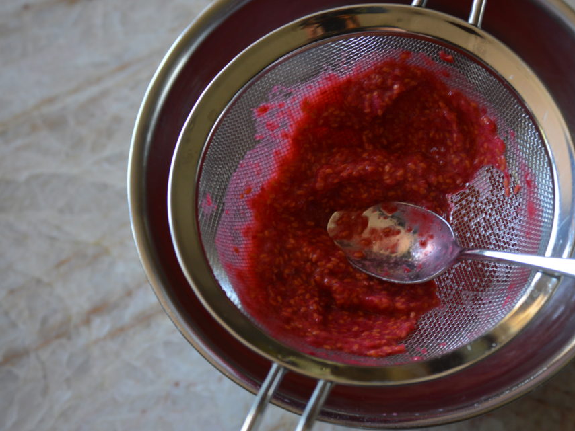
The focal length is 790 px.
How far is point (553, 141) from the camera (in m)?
0.401
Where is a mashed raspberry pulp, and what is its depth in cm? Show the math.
Position in the image: (359, 173)
Edge pixels: (288, 334), (441, 59)
Size in the image = sqrt((441 - 288)^2 + (334 - 59)^2) = 315 px
Real size ≈ 17.2 cm
Depth = focal length * real size / size in the image = 790 * 17.2 / 315 = 43.1 cm
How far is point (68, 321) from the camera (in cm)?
46.2
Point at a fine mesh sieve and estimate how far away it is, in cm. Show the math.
Position in the image: (473, 206)
Edge pixels: (213, 128), (550, 236)
Size in the image = sqrt((550 - 213)^2 + (236 - 128)^2) = 354 px
Real size ≈ 19.0 cm
Depth = focal length * real size / size in the image = 790 * 19.0 / 354 = 42.4 cm
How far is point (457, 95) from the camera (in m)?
0.429
